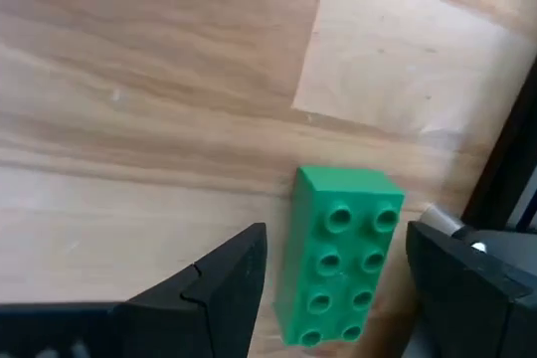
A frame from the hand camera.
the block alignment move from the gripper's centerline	0.1 centimetres right, then 1.5 centimetres up
